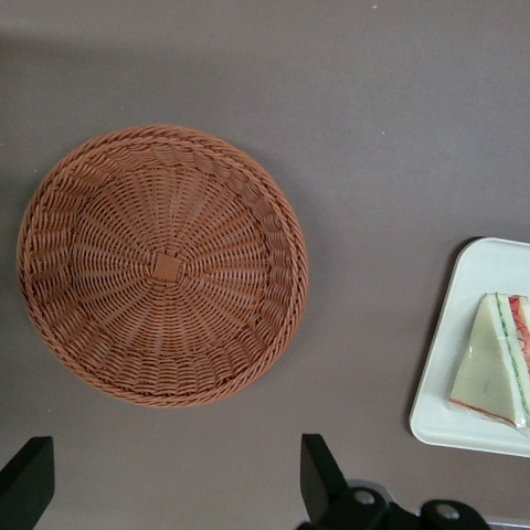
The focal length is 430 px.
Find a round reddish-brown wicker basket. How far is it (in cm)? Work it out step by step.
Pixel: (163, 258)
Opposite edges: (18, 266), (307, 266)
Size in the image = 307 - 18 = 289 px
Actual size ≈ 28.9 cm
Depth = focal length × actual size / size in the image = 430 × 28.9 / 289 = 43.0 cm
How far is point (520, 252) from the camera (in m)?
0.480
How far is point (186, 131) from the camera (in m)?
0.393
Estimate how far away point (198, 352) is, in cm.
49.3
